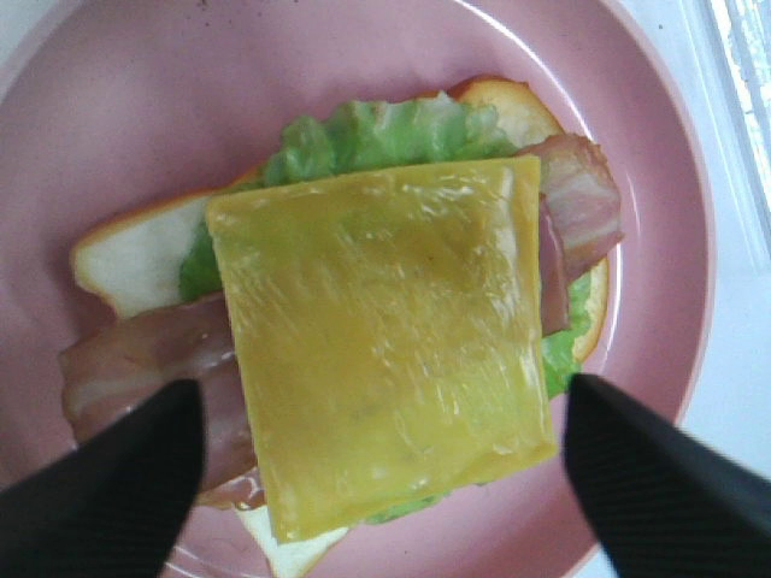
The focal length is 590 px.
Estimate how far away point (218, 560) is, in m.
0.172
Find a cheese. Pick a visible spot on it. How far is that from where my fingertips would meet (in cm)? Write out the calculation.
Where the fingertips would meet: at (382, 418), depth ≈ 12.1 cm
Cheese: at (375, 342), depth ≈ 13.3 cm
Ahead = object depth − fingertip depth = 13.3 − 12.1 = 1.2 cm
Right of the fingertips ≈ -0.2 cm
Down from the fingertips ≈ -1.4 cm
Distance = √(ahead² + right² + down²) = √(1.2² + (-0.2)² + (-1.4)²) = 1.9 cm
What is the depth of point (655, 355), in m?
0.198
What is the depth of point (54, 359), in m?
0.152
